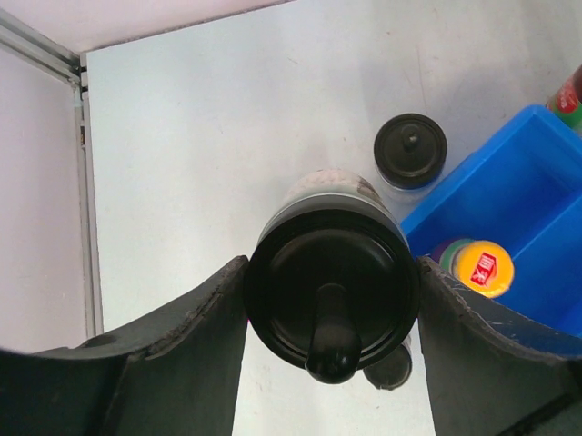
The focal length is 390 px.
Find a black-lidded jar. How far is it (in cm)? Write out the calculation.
Location: (332, 276)
Edges: (253, 328), (400, 229)
Apparent size = √((400 - 253)² + (328 - 229)²) = 177 px
Real size ≈ 6.2 cm
Depth = focal length × real size / apparent size = 390 × 6.2 / 177 = 13.7 cm
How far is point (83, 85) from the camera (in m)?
0.540
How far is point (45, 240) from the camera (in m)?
0.485
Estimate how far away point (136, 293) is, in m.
0.476
